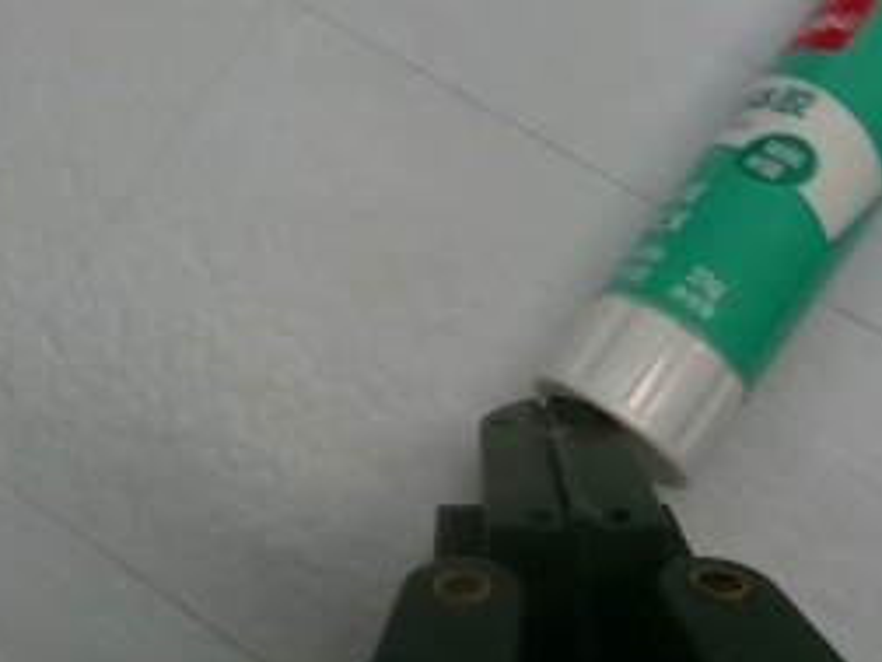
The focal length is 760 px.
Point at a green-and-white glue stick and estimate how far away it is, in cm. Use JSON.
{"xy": [673, 341], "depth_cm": 10.6}
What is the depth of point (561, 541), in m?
0.07
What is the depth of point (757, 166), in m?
0.11
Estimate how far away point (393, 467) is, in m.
0.12
